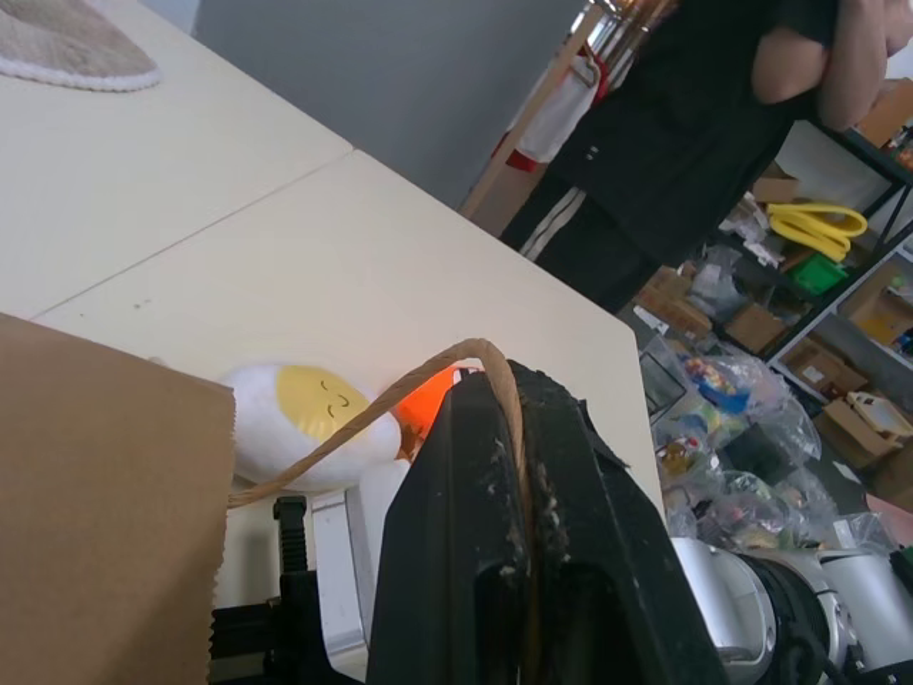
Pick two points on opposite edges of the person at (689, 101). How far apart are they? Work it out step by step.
True size ≈ 29.2 cm
Endpoints: (643, 43), (753, 182)
Size in the image = √((753 - 643)² + (182 - 43)²) = 177 px
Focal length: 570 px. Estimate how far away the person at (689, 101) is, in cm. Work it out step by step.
Distance = focal length · true size / size in the image = 570 · 29.2 / 177 = 94.0 cm
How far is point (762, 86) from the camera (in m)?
0.855
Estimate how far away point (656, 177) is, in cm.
91.2
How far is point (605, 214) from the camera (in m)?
0.942
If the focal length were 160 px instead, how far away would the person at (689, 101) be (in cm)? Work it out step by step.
Distance = focal length · true size / size in the image = 160 · 29.2 / 177 = 26.4 cm
